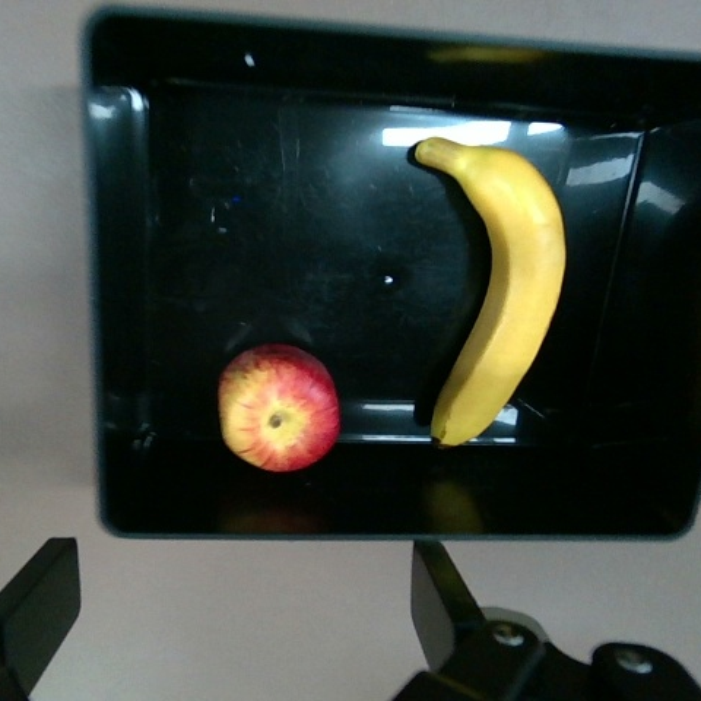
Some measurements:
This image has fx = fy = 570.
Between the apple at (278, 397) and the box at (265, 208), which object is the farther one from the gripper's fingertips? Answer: box
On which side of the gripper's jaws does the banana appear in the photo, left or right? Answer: right
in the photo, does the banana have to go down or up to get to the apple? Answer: down
